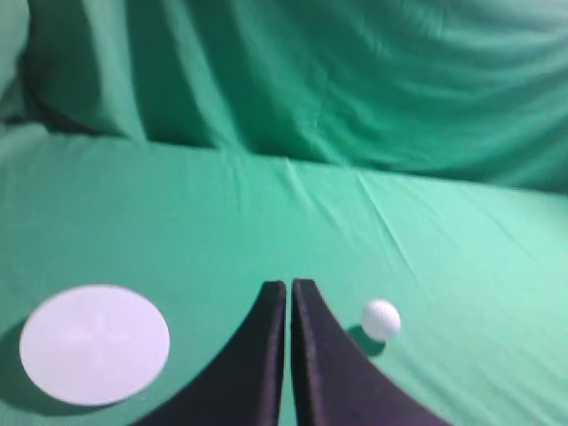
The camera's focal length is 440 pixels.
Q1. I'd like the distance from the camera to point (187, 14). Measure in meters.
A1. 0.654

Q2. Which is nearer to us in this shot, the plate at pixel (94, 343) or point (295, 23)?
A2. plate at pixel (94, 343)

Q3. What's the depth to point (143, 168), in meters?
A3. 0.643

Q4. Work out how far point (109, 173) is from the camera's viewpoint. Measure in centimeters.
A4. 61.3

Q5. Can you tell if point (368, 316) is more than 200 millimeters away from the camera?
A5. Yes

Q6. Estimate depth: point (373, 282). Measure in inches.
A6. 21.1

